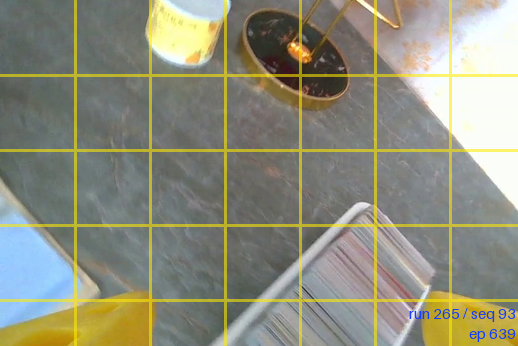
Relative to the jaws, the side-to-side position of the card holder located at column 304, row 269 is 11 mm to the right.
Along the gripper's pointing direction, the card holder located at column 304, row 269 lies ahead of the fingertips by 145 mm.
